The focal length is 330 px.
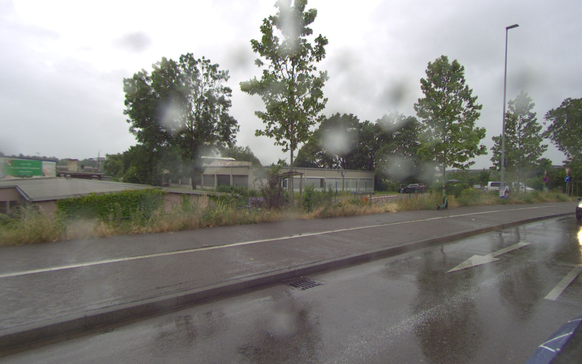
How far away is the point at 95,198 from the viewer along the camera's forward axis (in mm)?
17124

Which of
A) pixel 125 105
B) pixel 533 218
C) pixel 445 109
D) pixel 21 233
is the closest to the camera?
pixel 21 233

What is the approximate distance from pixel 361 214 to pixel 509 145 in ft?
72.4

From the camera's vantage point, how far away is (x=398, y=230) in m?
9.72

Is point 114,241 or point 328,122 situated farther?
point 328,122

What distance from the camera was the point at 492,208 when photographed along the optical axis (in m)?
18.8

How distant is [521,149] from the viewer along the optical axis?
1076 inches

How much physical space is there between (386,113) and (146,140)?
51.2 meters

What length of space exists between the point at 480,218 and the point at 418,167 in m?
51.1

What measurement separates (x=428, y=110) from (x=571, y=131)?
42.6 m

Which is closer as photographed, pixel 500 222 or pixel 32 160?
pixel 500 222

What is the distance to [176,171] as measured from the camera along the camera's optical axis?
127ft

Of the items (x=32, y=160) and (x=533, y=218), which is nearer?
(x=533, y=218)

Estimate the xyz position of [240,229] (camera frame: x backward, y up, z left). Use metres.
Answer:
(-8.81, -1.20, 1.35)

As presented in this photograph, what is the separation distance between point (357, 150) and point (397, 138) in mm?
10264

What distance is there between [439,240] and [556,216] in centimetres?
1202

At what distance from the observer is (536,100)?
89.8 feet

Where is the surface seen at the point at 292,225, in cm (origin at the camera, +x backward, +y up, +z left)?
(-961, -120, -2)

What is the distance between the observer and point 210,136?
126 feet

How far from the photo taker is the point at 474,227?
36.1 ft

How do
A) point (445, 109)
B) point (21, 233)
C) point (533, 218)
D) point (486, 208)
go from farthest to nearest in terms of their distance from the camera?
point (445, 109) > point (486, 208) > point (533, 218) > point (21, 233)

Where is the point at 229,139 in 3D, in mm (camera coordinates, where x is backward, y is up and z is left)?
(-39499, 4906, 7369)

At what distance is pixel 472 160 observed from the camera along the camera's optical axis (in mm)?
19741
